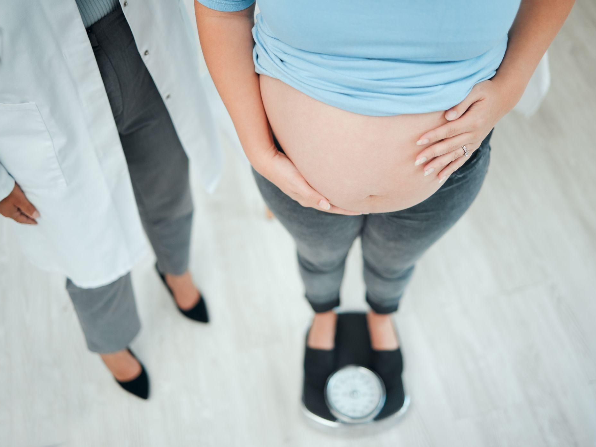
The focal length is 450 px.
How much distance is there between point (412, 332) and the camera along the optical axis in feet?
4.56

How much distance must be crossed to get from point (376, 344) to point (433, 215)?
612 millimetres

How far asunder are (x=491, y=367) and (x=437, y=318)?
20 centimetres

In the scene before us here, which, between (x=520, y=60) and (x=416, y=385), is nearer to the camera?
(x=520, y=60)

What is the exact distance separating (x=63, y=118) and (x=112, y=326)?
0.58 meters

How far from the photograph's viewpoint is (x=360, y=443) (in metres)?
1.24

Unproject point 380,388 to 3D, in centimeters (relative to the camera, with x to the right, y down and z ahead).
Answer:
(23, 46, 127)

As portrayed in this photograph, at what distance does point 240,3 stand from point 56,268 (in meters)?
0.70

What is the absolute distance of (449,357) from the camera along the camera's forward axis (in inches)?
52.7

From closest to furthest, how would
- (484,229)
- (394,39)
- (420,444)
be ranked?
(394,39)
(420,444)
(484,229)

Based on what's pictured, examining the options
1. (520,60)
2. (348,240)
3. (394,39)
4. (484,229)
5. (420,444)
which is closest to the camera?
(394,39)

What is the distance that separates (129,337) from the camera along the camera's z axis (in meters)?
1.23

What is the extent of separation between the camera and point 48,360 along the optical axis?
54.4 inches

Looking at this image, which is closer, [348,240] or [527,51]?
[527,51]

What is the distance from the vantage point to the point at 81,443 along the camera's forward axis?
1.27 m

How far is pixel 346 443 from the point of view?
48.8 inches

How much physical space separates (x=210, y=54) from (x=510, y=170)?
1299 millimetres

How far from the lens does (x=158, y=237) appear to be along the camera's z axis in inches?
47.4

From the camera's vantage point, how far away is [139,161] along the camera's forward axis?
3.32 feet

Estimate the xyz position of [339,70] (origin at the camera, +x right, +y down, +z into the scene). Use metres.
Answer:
(0.06, -0.21, 0.63)

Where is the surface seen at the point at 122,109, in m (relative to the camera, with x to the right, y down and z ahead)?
(-0.34, -0.22, 0.89)

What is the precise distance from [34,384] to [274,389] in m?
0.71

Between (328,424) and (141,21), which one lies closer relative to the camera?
(141,21)
